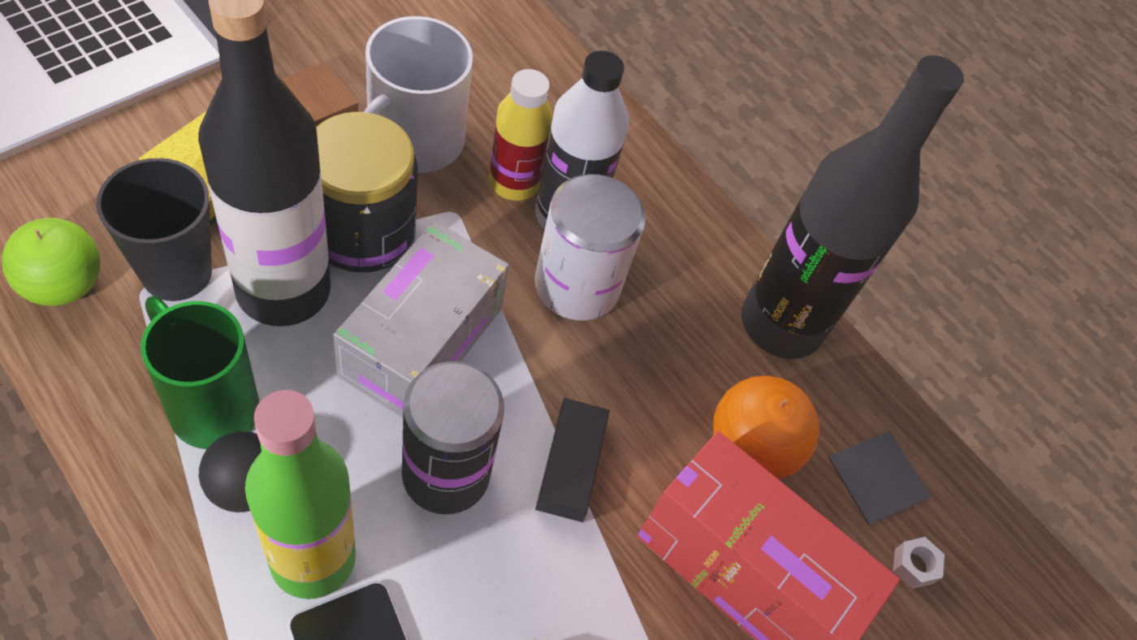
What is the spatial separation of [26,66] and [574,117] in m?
0.496

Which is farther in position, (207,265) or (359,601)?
(207,265)

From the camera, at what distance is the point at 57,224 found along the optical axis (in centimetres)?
77.0

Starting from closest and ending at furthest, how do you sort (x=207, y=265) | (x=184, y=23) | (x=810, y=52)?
1. (x=207, y=265)
2. (x=184, y=23)
3. (x=810, y=52)

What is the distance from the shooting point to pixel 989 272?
2187mm

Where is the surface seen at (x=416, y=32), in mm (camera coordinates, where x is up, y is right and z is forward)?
(248, -131, 887)

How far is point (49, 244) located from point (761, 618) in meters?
0.581

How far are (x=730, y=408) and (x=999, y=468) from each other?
54.11 inches

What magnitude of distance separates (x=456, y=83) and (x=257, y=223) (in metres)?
0.227

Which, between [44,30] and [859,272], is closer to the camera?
[859,272]

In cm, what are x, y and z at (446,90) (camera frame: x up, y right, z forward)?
(18.7, -10.0, 83.9)

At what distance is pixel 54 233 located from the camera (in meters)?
0.763

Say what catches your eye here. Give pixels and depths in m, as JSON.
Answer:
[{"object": "block", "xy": [321, 92], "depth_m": 0.920}, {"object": "mug", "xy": [196, 356], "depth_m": 0.760}]

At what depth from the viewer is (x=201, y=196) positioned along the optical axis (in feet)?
2.545

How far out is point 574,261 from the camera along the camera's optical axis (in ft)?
2.588

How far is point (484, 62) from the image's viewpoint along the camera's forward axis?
0.999 m

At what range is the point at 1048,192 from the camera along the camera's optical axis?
2.335m

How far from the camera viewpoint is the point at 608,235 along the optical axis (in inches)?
30.53
